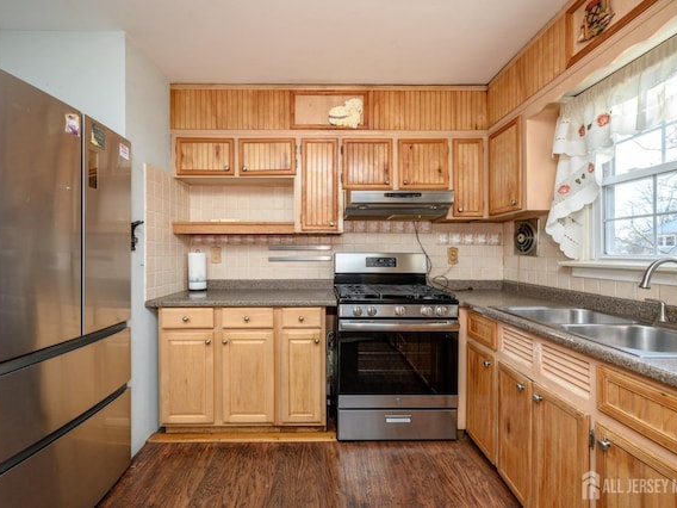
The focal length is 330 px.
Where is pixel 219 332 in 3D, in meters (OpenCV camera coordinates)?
(-0.79, 0.52, 2.16)

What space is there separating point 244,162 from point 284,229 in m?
0.58

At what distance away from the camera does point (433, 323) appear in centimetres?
217

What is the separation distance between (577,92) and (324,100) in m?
1.58

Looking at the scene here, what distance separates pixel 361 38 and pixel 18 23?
1961 millimetres

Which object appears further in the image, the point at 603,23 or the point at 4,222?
the point at 603,23

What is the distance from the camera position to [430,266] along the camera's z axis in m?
2.84

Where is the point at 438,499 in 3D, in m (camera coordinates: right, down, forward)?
(0.50, 1.23, 1.68)

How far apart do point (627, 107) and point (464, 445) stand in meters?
2.06

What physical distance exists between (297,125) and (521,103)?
59.8 inches

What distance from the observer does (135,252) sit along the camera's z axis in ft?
6.46

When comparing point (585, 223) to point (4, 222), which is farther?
point (585, 223)

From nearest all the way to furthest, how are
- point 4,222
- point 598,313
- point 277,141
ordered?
point 4,222, point 598,313, point 277,141

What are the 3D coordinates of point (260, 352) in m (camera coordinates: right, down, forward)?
(-0.52, 0.65, 2.18)

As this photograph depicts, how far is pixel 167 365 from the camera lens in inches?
83.9

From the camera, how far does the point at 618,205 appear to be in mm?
1915

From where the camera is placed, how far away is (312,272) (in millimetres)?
2796

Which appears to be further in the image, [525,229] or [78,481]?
[525,229]

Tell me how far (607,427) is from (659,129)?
1.46 meters

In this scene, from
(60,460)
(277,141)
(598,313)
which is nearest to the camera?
(60,460)

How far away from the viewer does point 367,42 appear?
6.61 ft

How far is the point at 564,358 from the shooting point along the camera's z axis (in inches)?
52.3

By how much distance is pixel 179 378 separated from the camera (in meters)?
2.14
